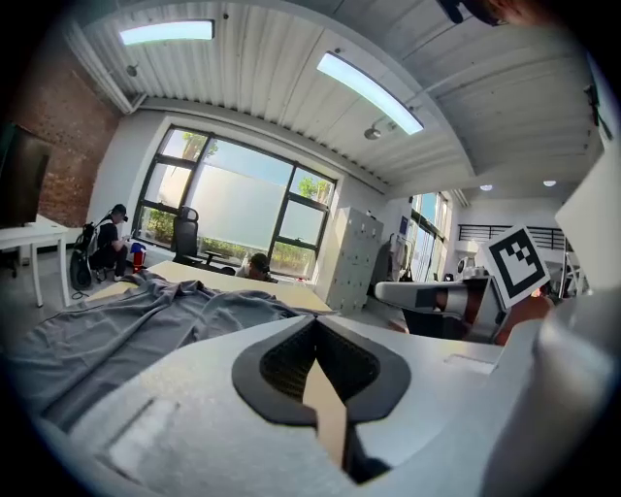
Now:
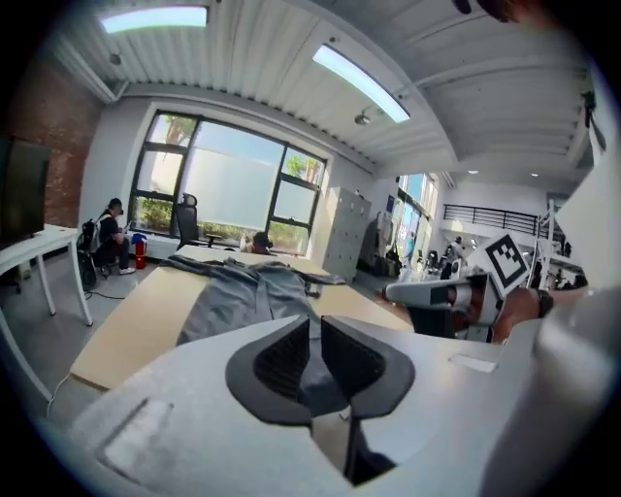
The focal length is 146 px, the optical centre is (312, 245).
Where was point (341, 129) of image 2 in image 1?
[351, 148]
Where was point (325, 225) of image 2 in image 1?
[333, 248]
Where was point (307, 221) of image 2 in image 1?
[314, 243]
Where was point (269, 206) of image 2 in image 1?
[275, 225]
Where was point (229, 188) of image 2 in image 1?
[235, 206]
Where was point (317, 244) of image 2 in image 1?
[324, 267]
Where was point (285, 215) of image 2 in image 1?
[291, 235]
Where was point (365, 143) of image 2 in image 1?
[376, 161]
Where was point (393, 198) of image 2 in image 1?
[406, 219]
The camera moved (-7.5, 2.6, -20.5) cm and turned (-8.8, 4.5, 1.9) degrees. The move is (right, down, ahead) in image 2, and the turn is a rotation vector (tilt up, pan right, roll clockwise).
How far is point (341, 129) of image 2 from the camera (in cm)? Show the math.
Same point in image 1: (351, 148)
Lens distortion: too large to triangulate
Depth ≈ 219.3 cm
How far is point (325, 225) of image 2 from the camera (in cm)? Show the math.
Same point in image 1: (333, 248)
Lens distortion: small
With the camera's turn undone = (333, 248) rotated by (8.8, -4.5, -1.9) degrees = (321, 225)
Parallax in x = 321 - 325 = -4 px, too small to triangulate
Depth ≈ 264.0 cm
